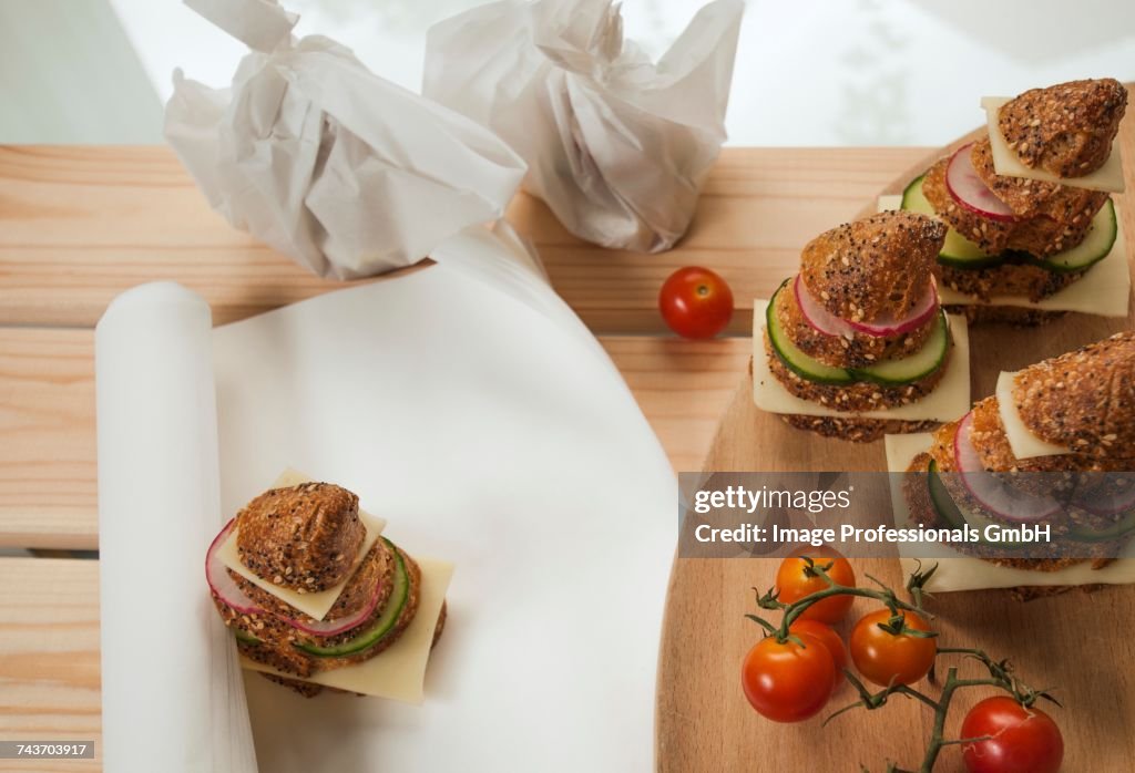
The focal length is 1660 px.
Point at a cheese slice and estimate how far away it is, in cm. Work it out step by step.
Location: (1072, 298)
Endpoints: (879, 209), (1128, 291)
Apparent span = sqrt((1128 - 879)^2 + (291 - 209)^2) = 262 px
Physical span ≈ 8.4 cm
Distance from the camera = focal length * physical span / apparent span = 1660 * 8.4 / 262 = 53.2 cm
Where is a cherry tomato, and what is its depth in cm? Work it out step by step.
Location: (788, 678)
Endpoints: (742, 682), (835, 673)
Apparent span = sqrt((835 - 742)^2 + (682 - 673)^2) = 93 px
Physical span ≈ 2.6 cm
Distance from the camera = focal length * physical span / apparent span = 1660 * 2.6 / 93 = 46.4 cm
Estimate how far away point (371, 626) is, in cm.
50.9
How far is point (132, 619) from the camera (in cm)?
49.8
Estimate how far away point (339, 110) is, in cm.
55.9
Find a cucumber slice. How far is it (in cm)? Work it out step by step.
Location: (378, 624)
Endpoints: (334, 657), (409, 575)
Apparent span = sqrt((409 - 334)^2 + (657 - 575)^2) = 111 px
Physical span ≈ 3.4 cm
Distance from the camera = focal length * physical span / apparent span = 1660 * 3.4 / 111 = 50.8 cm
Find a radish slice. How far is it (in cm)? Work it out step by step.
Location: (248, 607)
Endpoints: (205, 568), (356, 627)
Apparent span = sqrt((356 - 205)^2 + (627 - 568)^2) = 162 px
Physical span ≈ 4.9 cm
Distance from the camera = focal length * physical span / apparent span = 1660 * 4.9 / 162 = 50.2 cm
